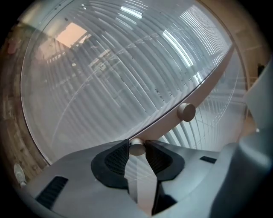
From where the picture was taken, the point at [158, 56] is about 30.1 centimeters away.
